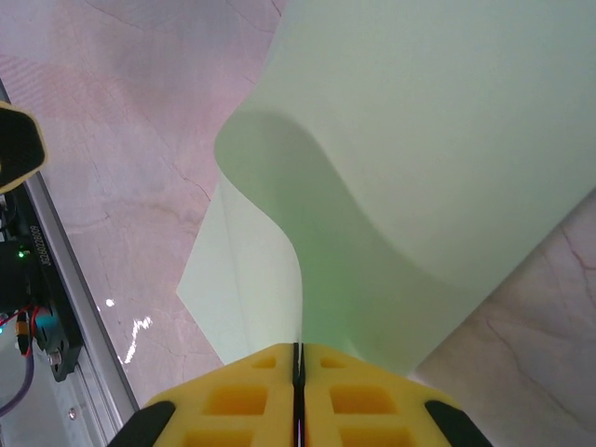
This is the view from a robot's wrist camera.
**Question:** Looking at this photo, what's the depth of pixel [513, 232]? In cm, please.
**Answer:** 7.7 centimetres

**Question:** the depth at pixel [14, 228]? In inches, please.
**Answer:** 13.4 inches

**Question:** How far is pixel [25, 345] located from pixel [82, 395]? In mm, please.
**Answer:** 88 millimetres

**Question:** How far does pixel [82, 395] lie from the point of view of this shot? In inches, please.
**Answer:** 11.6 inches

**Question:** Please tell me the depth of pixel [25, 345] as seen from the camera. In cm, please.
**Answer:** 33.2 centimetres

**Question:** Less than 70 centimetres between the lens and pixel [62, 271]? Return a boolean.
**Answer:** true

